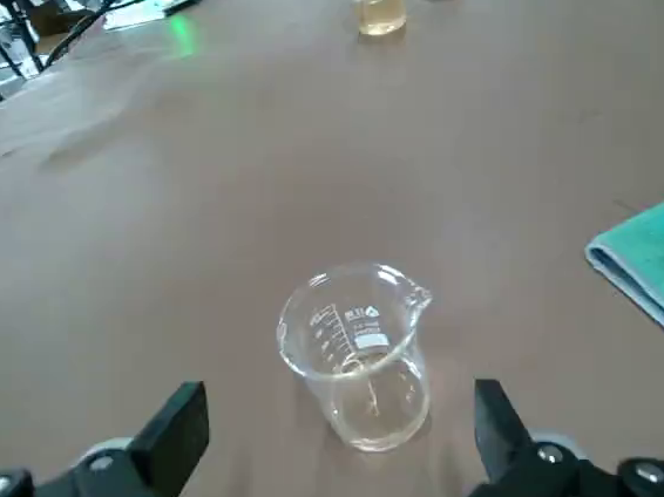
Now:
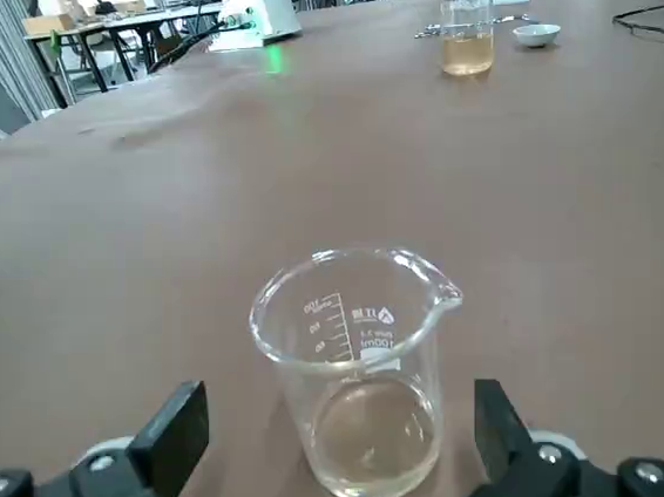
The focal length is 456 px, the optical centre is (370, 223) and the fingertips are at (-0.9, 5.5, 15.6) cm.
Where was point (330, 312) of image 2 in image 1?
[328, 319]
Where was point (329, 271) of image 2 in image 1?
[324, 290]
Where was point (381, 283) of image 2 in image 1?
[365, 290]
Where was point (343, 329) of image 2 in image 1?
[340, 328]
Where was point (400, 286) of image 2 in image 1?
[379, 290]
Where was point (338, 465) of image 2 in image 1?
[359, 431]
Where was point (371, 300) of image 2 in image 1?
[358, 303]
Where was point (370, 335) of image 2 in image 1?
[361, 326]
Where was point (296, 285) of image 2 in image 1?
[301, 309]
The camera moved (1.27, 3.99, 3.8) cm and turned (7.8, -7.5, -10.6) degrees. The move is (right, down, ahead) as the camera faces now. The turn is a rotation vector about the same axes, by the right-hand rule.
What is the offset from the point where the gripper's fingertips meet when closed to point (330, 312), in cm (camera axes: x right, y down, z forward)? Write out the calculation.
Match in image 1: (328, 319)
Lens distortion: small
Corrected for the turn = (328, 319) rotated by (-7.8, 7.5, 10.6) degrees = (364, 381)
Disparity in y = 381 - 312 = 69 px
Pixels from centre = 381 - 223 = 158 px
Depth = (focal length * move down - pixels from centre * move ahead) / disparity = (456 * 3.99 - 158 * 3.8) / 69 = (1819.44 - 600.4) / 69 = 1219.04 / 69 = 17.7 cm
Right of the camera = (x - centre x) * depth / focal length = (330 - 370) * 17.7 / 456 = -1.6 cm
Down from the camera = (y - centre y) * depth / focal length = (312 - 223) * 17.7 / 456 = 3.5 cm
From the fingertips = (right, down, depth) - fingertips = (-1.6, 3.5, 17.7) - (-0.9, 5.5, 15.6) = (-0.7, -2.0, 2.1) cm
Between the fingers? no
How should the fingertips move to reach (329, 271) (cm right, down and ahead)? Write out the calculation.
Match in image 1: (324, 290)
Lens distortion: small
Corrected for the turn = (324, 290) rotated by (-7.8, 7.5, 10.6) degrees = (366, 350)
Disparity in y = 350 - 271 = 79 px
Pixels from centre = 350 - 223 = 127 px
Depth = (focal length * move down - pixels from centre * move ahead) / disparity = (456 * 3.99 - 127 * 3.8) / 79 = (1819.44 - 482.6) / 79 = 1336.84 / 79 = 16.9 cm
Right of the camera = (x - centre x) * depth / focal length = (329 - 370) * 16.9 / 456 = -1.5 cm
Down from the camera = (y - centre y) * depth / focal length = (271 - 223) * 16.9 / 456 = 1.8 cm
From the fingertips = (right, down, depth) - fingertips = (-1.5, 1.8, 16.9) - (-0.9, 5.5, 15.6) = (-0.6, -3.7, 1.3) cm
Between the fingers? no
